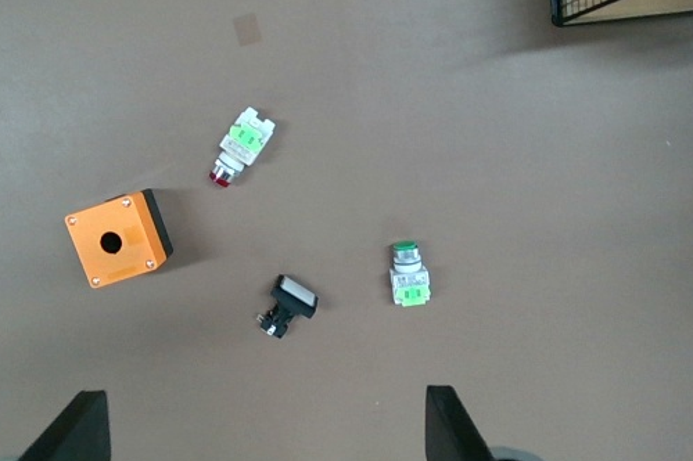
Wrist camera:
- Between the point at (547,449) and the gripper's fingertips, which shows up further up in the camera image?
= the gripper's fingertips
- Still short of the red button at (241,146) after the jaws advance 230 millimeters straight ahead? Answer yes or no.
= yes
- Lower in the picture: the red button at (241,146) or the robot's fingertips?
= the robot's fingertips
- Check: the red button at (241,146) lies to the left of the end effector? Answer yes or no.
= yes
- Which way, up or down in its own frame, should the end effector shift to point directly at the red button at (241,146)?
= up
